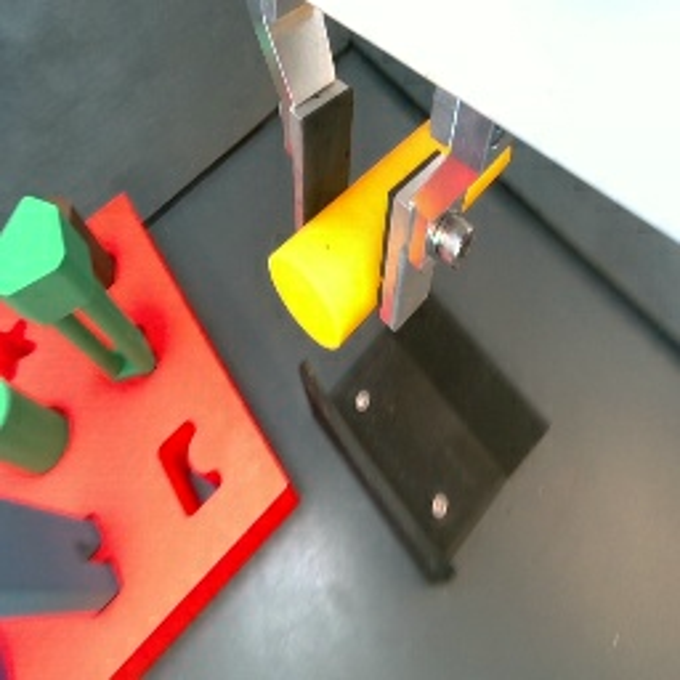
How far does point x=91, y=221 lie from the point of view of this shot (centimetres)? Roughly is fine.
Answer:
33
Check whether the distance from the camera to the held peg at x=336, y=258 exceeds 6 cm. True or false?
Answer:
true
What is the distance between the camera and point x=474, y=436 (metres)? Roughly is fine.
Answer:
0.29
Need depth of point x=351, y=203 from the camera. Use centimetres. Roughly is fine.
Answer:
15
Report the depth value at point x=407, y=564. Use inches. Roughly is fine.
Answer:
11
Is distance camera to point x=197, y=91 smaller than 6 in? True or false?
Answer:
false
